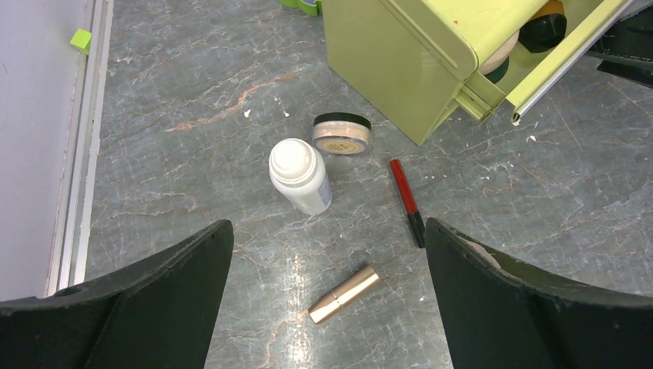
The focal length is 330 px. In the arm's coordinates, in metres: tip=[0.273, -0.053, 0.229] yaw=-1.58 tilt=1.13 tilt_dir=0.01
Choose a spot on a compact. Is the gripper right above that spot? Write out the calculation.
Compact: pixel (342, 133)
Where the gripper would land: (340, 252)
Offset right in the picture ~ 0.005 m
Offset up in the picture ~ 0.111 m
Picture right, in the arm's axes = (cos(yaw), sin(yaw)) = (cos(-1.58), sin(-1.58)) = (-0.009, -1.000)
Picture up, in the arm's axes = (-sin(yaw), cos(yaw)) = (1.000, -0.009)
Move = offset right * picture right + offset up * picture up = 0.005 * (-0.009, -1.000) + 0.111 * (1.000, -0.009) = (0.111, -0.006) m
Goal = tip + move = (0.273, -0.053) + (0.111, -0.006) = (0.384, -0.059) m
Distance to move = sqrt(0.111**2 + (-0.006)**2) = 0.111 m
Lined up (within 0.02 m)? 0.111 >= 0.02, so no
